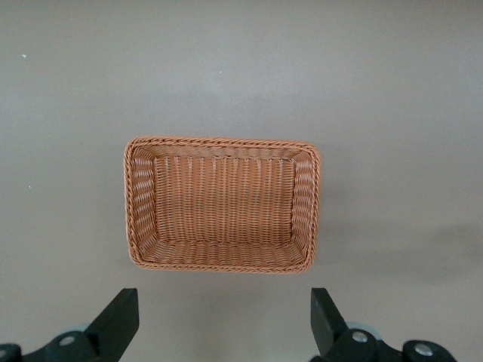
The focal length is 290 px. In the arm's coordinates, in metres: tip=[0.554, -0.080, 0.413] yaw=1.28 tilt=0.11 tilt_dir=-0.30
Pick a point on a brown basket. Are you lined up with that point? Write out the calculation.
Brown basket: at (215, 204)
Going straight down, the gripper lands at: (238, 175)
Offset right in the image ≈ -0.047 m
Offset up in the image ≈ -0.057 m
Image right, in the arm's axes = (cos(yaw), sin(yaw)) = (cos(1.28), sin(1.28)) = (0.287, 0.958)
Image up, in the arm's axes = (-sin(yaw), cos(yaw)) = (-0.958, 0.287)
Move = offset right · image right + offset up · image up = -0.047 · (0.287, 0.958) + (-0.057) · (-0.958, 0.287) = (0.041, -0.061) m
Goal = tip + move = (0.554, -0.080) + (0.041, -0.061) = (0.595, -0.141) m
Length of the move = √(0.041² + (-0.061)²) = 0.073 m
Lined up (within 0.02 m)? 0.073 ≥ 0.02, so no
